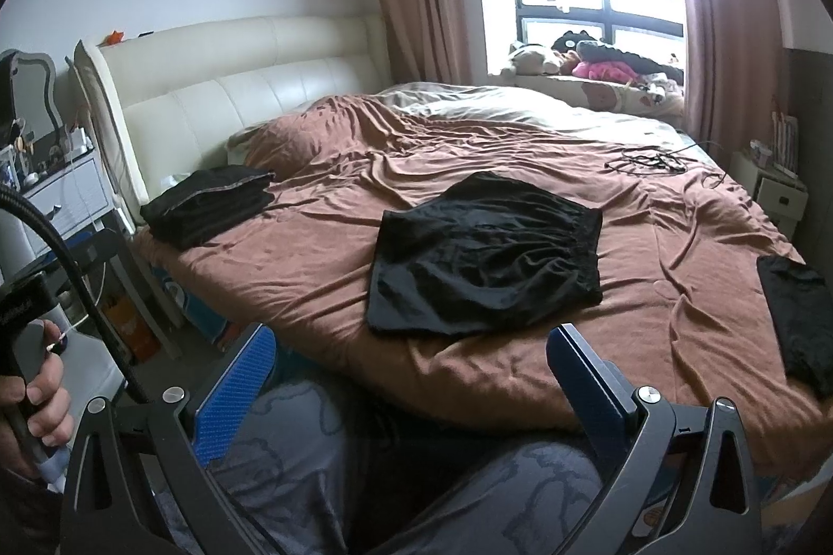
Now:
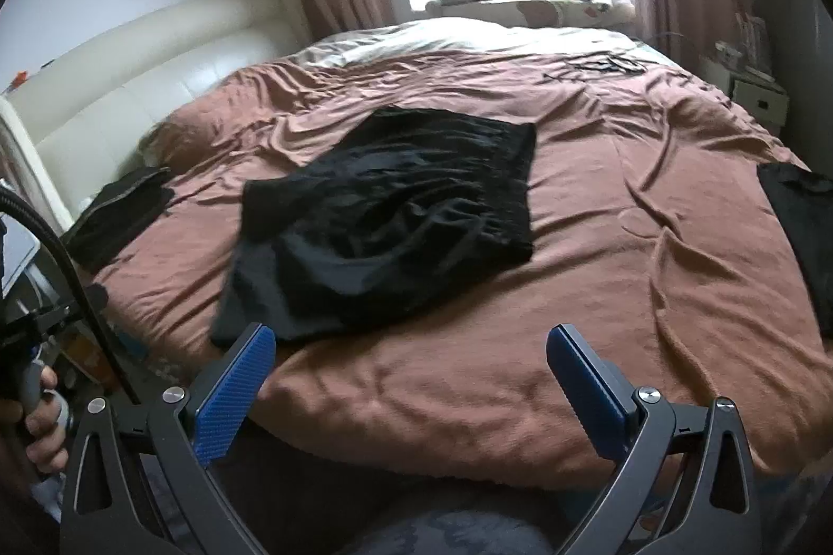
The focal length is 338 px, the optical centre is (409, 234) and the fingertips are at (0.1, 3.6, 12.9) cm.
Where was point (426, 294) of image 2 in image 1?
[541, 314]
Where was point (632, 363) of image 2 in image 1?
[657, 367]
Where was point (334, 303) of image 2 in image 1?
[480, 313]
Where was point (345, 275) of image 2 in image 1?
[485, 296]
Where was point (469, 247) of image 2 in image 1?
[568, 289]
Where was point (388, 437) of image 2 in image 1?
[522, 396]
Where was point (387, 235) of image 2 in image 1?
[509, 274]
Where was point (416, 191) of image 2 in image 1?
[527, 248]
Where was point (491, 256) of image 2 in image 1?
[580, 297]
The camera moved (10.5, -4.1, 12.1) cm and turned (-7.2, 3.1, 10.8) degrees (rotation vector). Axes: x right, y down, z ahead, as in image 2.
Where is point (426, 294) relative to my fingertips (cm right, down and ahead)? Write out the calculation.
In image 1: (541, 314)
Lens distortion: too large to triangulate
Depth: about 28.1 cm
Right of the camera = (x - centre x) * depth / focal length = (426 - 409) * 28.1 / 338 = 1.4 cm
Down from the camera = (y - centre y) * depth / focal length = (294 - 234) * 28.1 / 338 = 5.0 cm
Offset = (right, down, depth) - fingertips = (1.4, 5.0, 28.1) - (0.1, 3.6, 12.9) = (1.3, 1.4, 15.2) cm
Would the fingertips close on that exact spot? no
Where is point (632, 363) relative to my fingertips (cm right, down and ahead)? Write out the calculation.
In image 1: (657, 367)
Lens distortion: large, but it mostly cancels out here
Corrected for the turn = (657, 367) rotated by (7.2, -3.1, -10.8) degrees = (638, 273)
Shift in y = 273 - 363 = -90 px
Pixels from centre = 273 - 234 = 39 px
Depth = (focal length * move down - pixels from centre * move ahead) / shift = (338 * (-4.1) - 39 * 12.1) / (-90) = (-1385.8 - 471.9) / (-90) = -1857.7 / (-90) = 20.6 cm
Right of the camera: about 17.4 cm
Down from the camera: about 10.1 cm
Offset = (right, down, depth) - fingertips = (17.4, 10.1, 20.6) - (0.1, 3.6, 12.9) = (17.3, 6.5, 7.7) cm
Would the fingertips close on that exact spot? no
